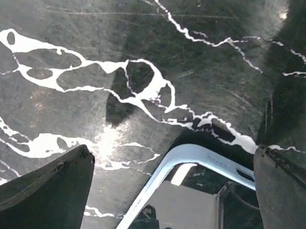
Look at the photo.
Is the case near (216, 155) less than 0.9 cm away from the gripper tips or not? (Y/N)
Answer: N
